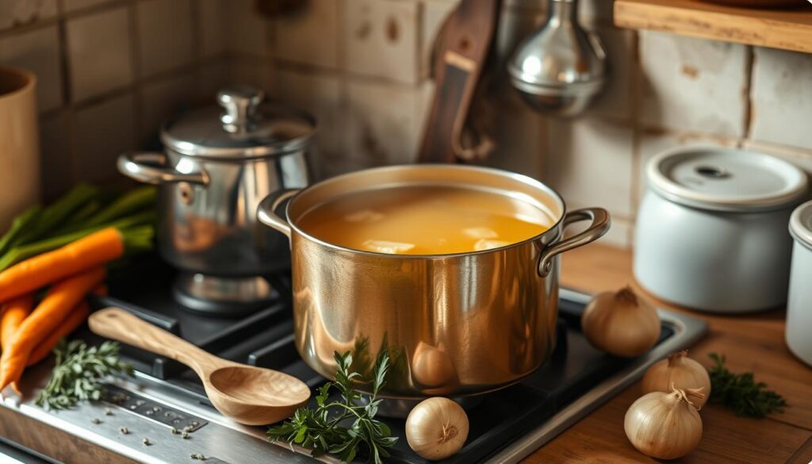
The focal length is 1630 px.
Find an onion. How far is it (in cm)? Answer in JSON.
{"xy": [664, 423], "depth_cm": 141.8}
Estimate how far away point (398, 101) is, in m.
1.98
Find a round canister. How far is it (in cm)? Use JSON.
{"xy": [717, 228], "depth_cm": 165.0}
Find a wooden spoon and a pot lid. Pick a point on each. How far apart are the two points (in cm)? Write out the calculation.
Wooden spoon: at (212, 370), depth ~ 151.6 cm
Pot lid: at (239, 128), depth ~ 167.8 cm
Offset in the image plane ~ 23.6 cm
Depth offset = 167.8 - 151.6 = 16.2 cm
Straight-line distance = sqrt(offset in the image plane**2 + depth offset**2) = sqrt(23.6**2 + 16.2**2) = 28.6 cm
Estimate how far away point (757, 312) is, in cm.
170.3
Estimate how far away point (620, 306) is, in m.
1.57
